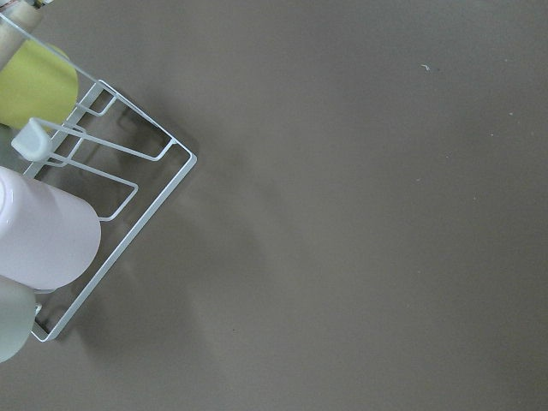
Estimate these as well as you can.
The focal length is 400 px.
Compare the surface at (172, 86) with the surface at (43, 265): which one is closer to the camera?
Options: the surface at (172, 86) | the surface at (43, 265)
the surface at (43, 265)
